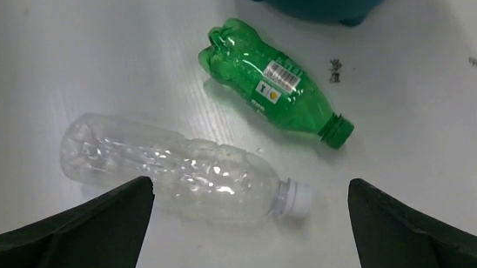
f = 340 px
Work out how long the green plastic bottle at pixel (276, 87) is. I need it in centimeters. 16.1 centimeters
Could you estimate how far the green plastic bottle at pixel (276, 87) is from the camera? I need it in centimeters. 30.0 centimeters
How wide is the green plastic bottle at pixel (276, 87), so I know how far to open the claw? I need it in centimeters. 5.5 centimeters
